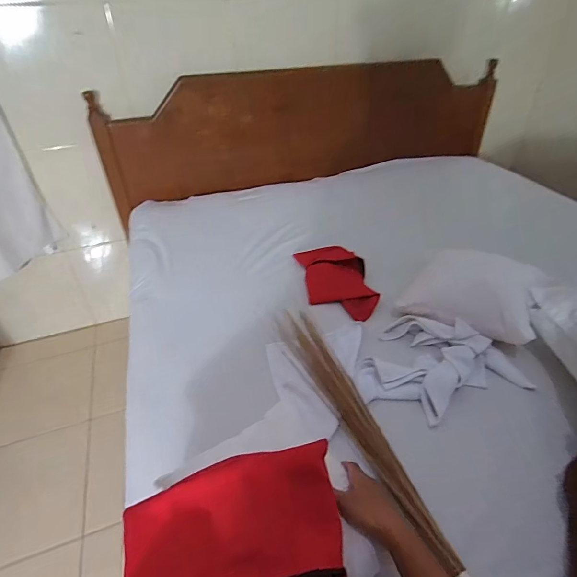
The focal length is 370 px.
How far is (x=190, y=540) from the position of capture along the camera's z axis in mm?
427

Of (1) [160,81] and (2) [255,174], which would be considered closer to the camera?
(1) [160,81]

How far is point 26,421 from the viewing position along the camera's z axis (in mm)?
1385

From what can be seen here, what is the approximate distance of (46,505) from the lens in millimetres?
1149

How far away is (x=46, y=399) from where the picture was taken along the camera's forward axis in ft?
4.788

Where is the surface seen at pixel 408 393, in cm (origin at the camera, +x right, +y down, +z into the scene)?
(22.6, 19.8, 69.6)

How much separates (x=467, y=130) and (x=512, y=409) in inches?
53.97

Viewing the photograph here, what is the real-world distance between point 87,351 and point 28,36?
1.181 m

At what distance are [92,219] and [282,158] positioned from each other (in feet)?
2.700

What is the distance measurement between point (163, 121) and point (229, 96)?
26.3 cm

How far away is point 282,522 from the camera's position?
43.6cm

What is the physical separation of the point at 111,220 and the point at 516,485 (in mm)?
1603

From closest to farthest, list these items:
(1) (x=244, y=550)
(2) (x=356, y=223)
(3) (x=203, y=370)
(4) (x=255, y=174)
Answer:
(1) (x=244, y=550) → (3) (x=203, y=370) → (2) (x=356, y=223) → (4) (x=255, y=174)

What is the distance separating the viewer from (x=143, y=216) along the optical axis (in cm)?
142.1

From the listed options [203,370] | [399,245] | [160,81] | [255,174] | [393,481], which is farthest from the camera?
[255,174]

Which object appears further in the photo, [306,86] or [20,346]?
[20,346]

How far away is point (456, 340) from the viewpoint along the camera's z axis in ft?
2.553

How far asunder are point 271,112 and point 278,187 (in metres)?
0.285

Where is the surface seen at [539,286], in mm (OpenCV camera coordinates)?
(519, -3, 761)

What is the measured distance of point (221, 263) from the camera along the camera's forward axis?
1.112m

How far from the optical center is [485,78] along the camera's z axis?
1627mm

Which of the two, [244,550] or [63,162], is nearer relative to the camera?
[244,550]

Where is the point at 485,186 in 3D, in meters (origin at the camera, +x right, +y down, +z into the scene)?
(0.675, -0.350, 1.260)
